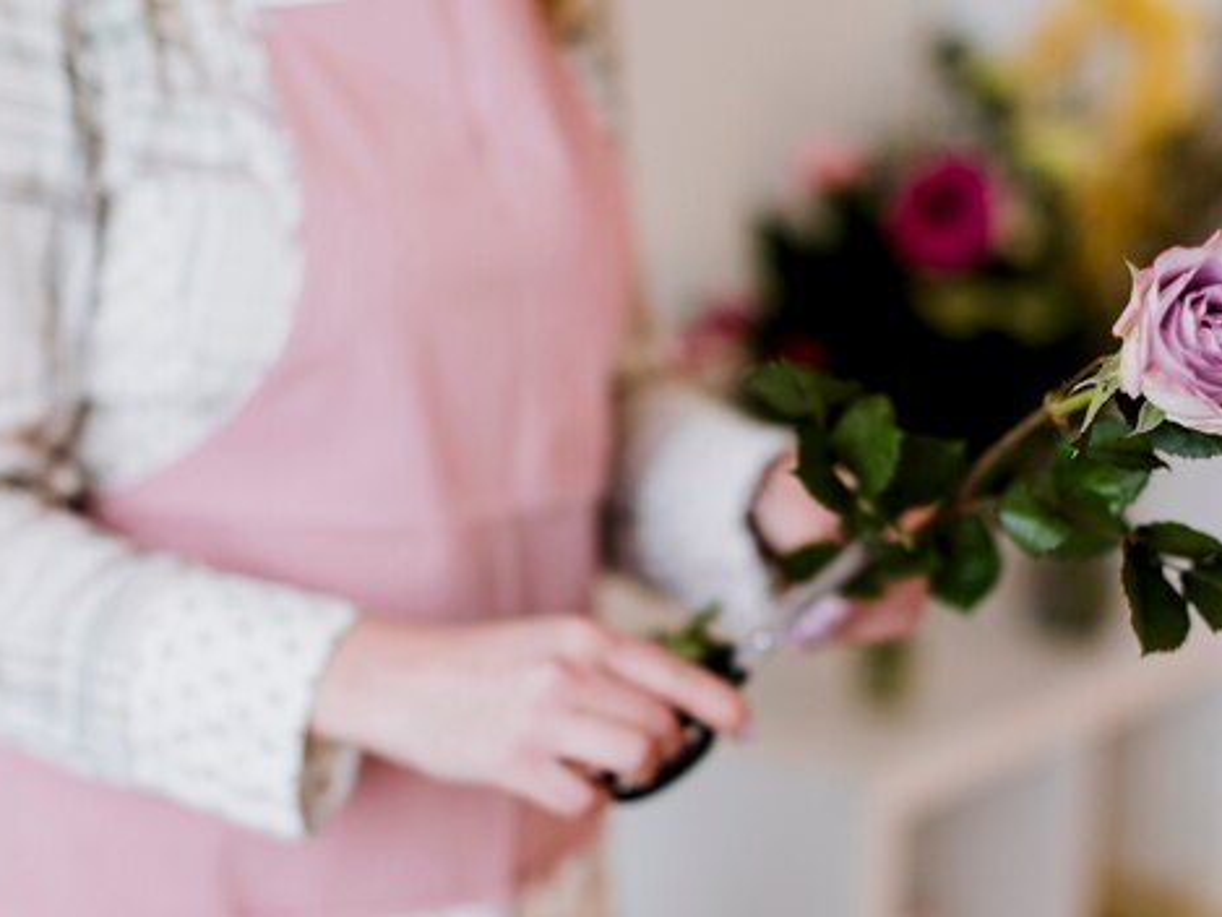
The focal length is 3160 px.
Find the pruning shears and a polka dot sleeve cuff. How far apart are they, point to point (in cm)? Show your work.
Pruning shears: at (736, 660), depth ~ 118.9 cm
Polka dot sleeve cuff: at (235, 702), depth ~ 109.8 cm
Gap across the image ~ 17.7 cm
Depth gap = 118.9 - 109.8 = 9.1 cm
Distance = sqrt(gap across the image**2 + depth gap**2) = sqrt(17.7**2 + 9.1**2) = 19.9 cm
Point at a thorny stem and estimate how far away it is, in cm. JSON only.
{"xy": [960, 501], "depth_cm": 111.3}
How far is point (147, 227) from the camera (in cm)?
114.0
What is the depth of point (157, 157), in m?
1.14
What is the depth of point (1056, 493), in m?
1.05
